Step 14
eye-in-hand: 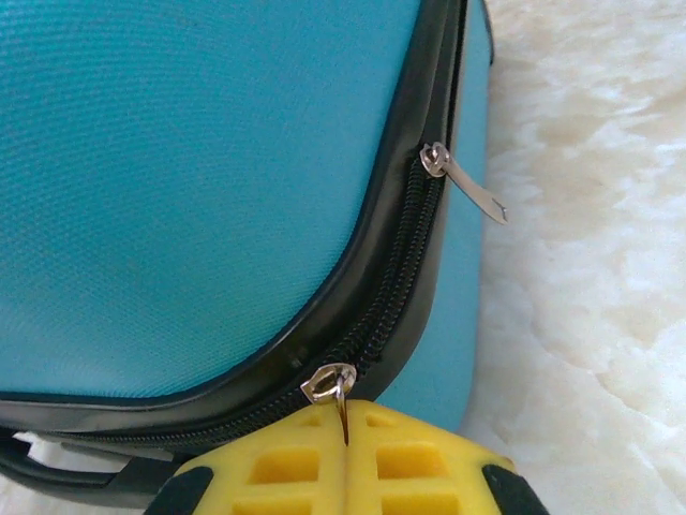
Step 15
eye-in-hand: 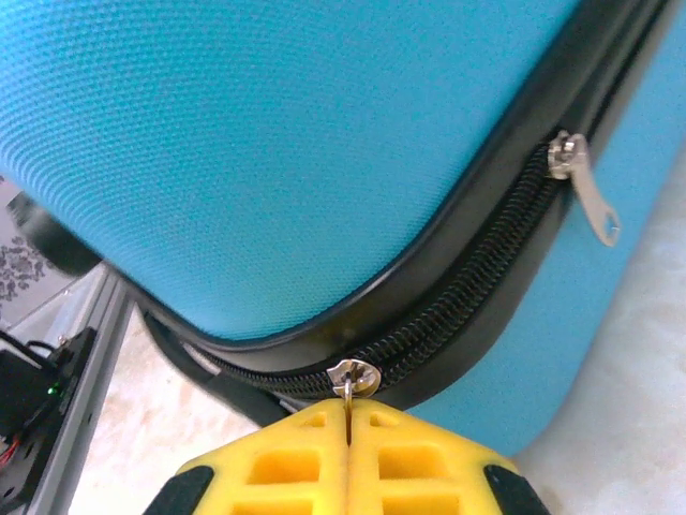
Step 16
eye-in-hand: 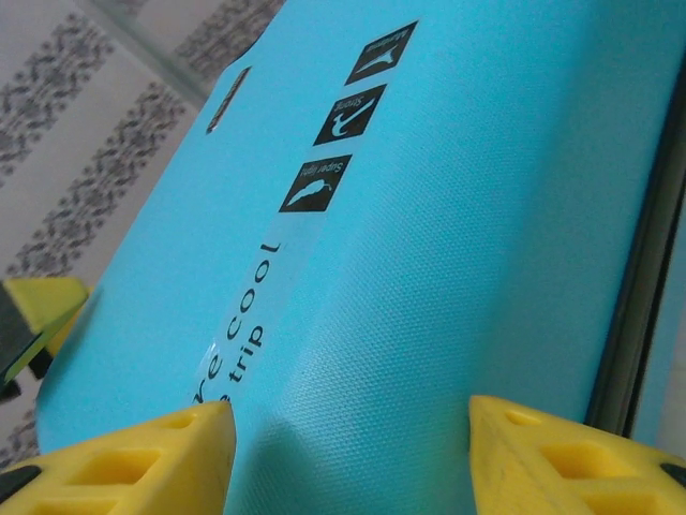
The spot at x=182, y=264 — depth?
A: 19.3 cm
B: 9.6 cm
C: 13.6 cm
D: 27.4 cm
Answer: A
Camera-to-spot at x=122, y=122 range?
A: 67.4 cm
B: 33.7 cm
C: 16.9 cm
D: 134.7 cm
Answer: A
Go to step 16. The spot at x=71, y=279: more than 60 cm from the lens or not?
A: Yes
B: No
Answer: B
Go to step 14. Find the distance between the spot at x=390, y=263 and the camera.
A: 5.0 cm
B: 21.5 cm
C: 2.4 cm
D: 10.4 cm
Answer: D
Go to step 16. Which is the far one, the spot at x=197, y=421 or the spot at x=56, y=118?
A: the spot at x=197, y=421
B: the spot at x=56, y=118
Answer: B
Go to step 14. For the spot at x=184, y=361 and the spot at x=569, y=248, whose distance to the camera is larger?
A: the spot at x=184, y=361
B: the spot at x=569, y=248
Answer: B
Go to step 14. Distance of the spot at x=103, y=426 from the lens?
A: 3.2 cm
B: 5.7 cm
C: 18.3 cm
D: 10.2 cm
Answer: D
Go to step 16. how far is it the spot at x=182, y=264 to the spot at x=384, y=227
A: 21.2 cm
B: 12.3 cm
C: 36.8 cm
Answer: B
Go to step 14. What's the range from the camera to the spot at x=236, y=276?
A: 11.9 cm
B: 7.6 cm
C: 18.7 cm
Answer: B
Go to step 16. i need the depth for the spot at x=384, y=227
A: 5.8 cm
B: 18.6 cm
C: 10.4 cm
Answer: C
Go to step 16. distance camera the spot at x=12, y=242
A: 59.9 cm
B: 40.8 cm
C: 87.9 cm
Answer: A
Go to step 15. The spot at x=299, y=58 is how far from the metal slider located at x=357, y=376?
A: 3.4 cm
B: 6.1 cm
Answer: B
